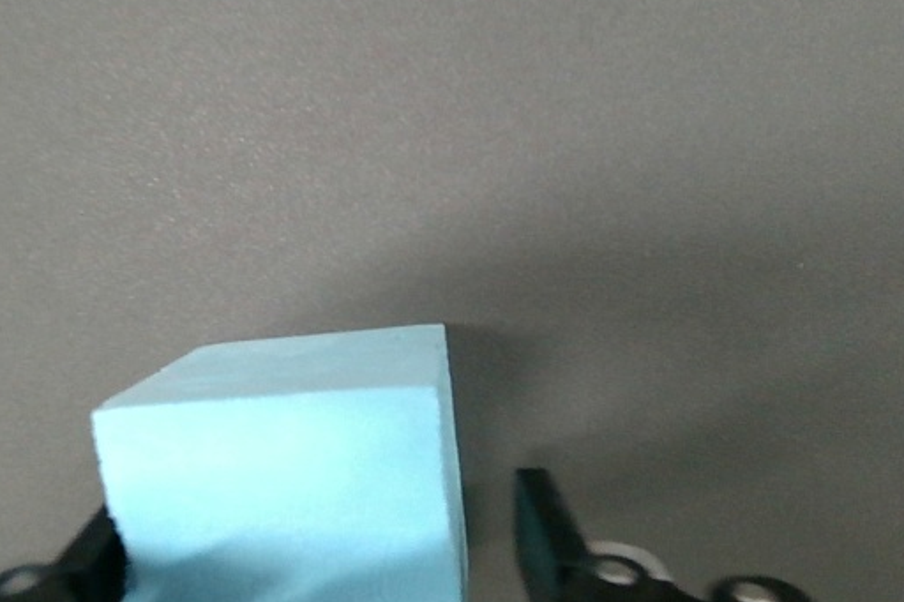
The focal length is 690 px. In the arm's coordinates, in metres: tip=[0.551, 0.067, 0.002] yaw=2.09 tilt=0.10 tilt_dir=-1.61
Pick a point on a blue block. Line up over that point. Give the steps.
Blue block: at (286, 504)
Spot straight below the gripper: (342, 522)
Offset right in the picture ~ -0.001 m
Offset up in the picture ~ 0.024 m
Picture right, in the arm's axes = (cos(yaw), sin(yaw)) = (cos(2.09), sin(2.09)) = (-0.496, 0.868)
Picture up, in the arm's axes = (-sin(yaw), cos(yaw)) = (-0.868, -0.496)
Move = offset right * picture right + offset up * picture up = -0.001 * (-0.496, 0.868) + 0.024 * (-0.868, -0.496) = (-0.020, -0.013) m
Goal = tip + move = (0.551, 0.067) + (-0.020, -0.013) = (0.531, 0.054) m
Distance to move = sqrt((-0.020)**2 + (-0.013)**2) = 0.024 m
Lined up already (within 0.02 m)? 0.024 >= 0.02, so no
